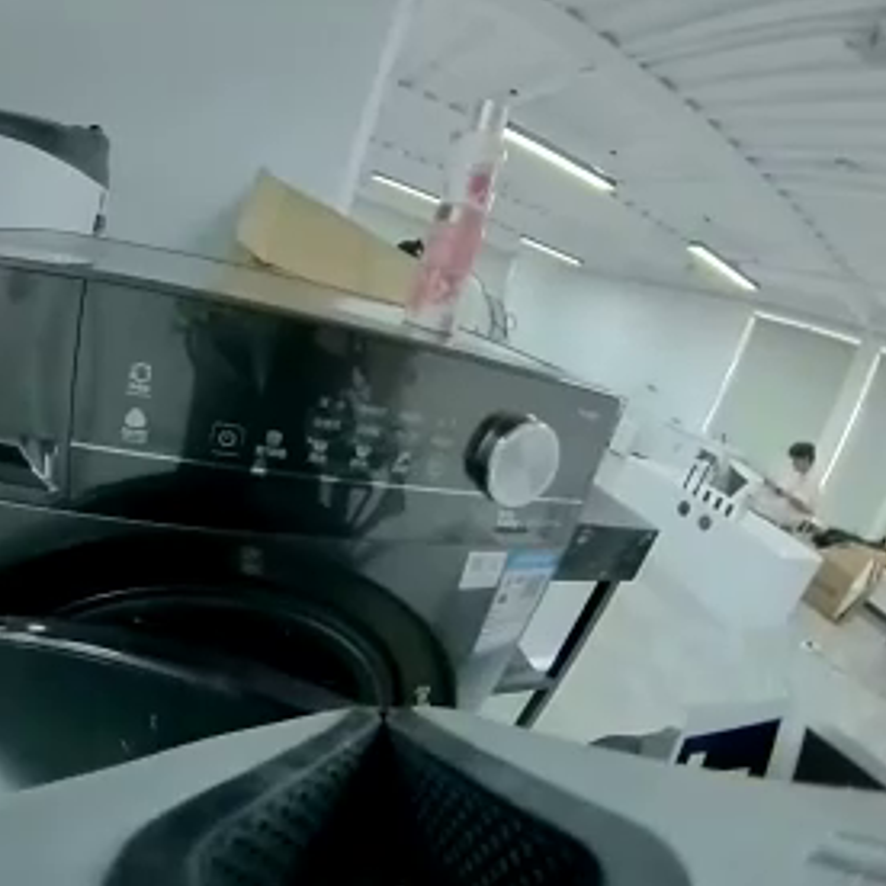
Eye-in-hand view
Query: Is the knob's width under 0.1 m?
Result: Yep
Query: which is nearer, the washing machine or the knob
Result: The washing machine
